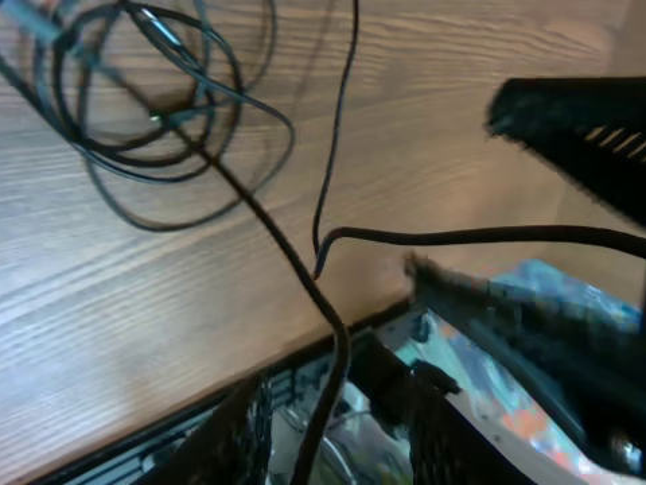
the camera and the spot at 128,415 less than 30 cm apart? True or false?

False

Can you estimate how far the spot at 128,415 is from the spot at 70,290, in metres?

0.153 m

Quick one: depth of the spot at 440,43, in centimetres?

45.5 cm

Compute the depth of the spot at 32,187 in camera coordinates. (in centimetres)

29.0 cm

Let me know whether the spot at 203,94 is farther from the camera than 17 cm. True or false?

True

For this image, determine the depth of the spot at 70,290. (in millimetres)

334 mm

